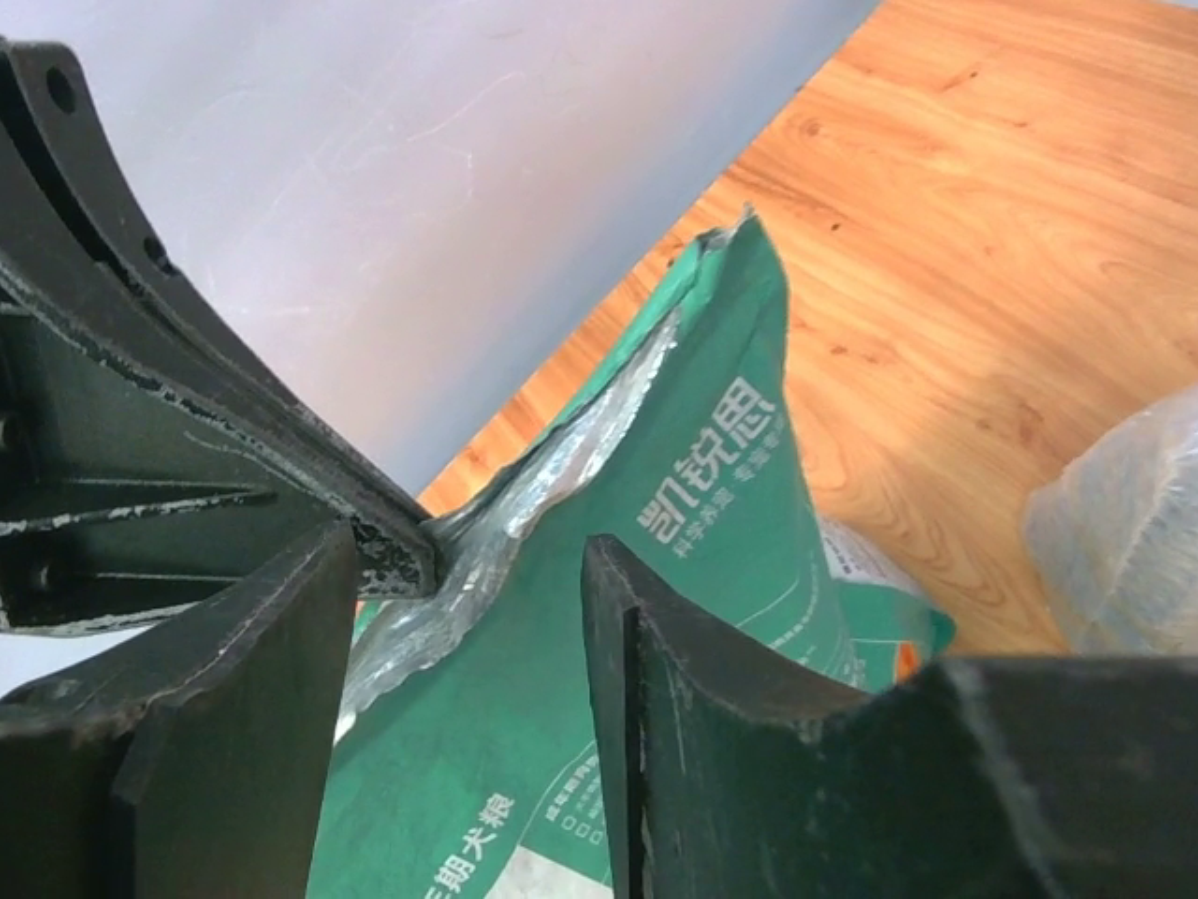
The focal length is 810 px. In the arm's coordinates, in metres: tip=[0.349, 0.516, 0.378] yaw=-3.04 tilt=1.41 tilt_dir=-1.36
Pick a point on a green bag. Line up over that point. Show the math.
Green bag: pixel (463, 804)
Spot straight below the gripper: (508, 564)
Gap right in the picture ≈ -0.041 m
Gap up in the picture ≈ -0.040 m
Picture right, in the arm's axes = (cos(yaw), sin(yaw)) = (cos(-3.04), sin(-3.04)) = (-0.995, -0.101)
Picture up, in the arm's axes = (-sin(yaw), cos(yaw)) = (0.101, -0.995)
Move = gap right × picture right + gap up × picture up = -0.041 × (-0.995, -0.101) + (-0.040) × (0.101, -0.995) = (0.037, 0.044) m
New position = tip + move = (0.349, 0.516) + (0.037, 0.044) = (0.386, 0.560) m
Length of the move = √(0.037² + 0.044²) = 0.057 m
Already lined up (within 0.02 m)? 0.057 ≥ 0.02, so no
